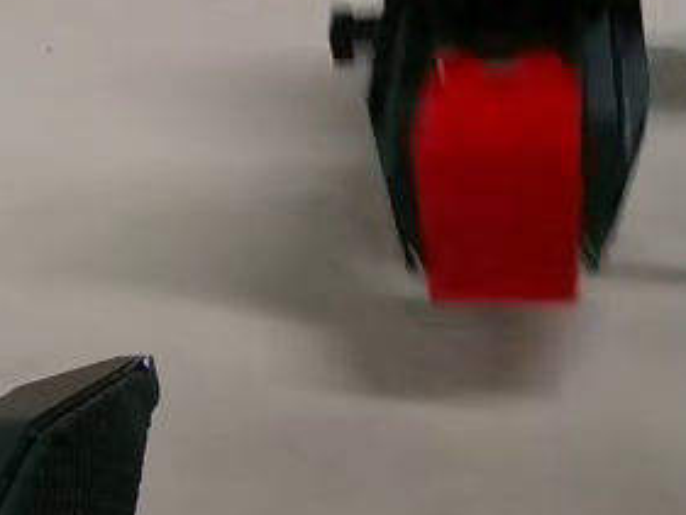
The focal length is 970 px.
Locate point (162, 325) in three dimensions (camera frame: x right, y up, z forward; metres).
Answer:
(-0.041, -0.016, 0.223)

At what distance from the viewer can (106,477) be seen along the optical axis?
86 millimetres

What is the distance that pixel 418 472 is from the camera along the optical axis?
177mm

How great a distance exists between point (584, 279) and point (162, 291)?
0.329ft

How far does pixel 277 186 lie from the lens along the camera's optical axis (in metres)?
0.275

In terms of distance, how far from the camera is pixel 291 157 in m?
0.291

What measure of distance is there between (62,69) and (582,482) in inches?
10.52

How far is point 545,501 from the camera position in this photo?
168mm

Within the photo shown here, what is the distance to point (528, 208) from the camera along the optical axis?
0.649 ft

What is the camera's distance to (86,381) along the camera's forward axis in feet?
0.297

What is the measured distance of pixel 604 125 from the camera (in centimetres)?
20.1

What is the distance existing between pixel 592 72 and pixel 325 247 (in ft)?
0.258

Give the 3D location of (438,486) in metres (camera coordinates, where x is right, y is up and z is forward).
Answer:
(0.018, -0.042, 0.174)

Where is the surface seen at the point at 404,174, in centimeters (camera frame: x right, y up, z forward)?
(1.4, 1.8, 21.4)

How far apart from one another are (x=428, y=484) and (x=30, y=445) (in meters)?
0.110

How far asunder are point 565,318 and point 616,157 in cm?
3.7

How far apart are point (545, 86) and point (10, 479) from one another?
0.150 m

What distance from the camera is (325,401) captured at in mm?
196
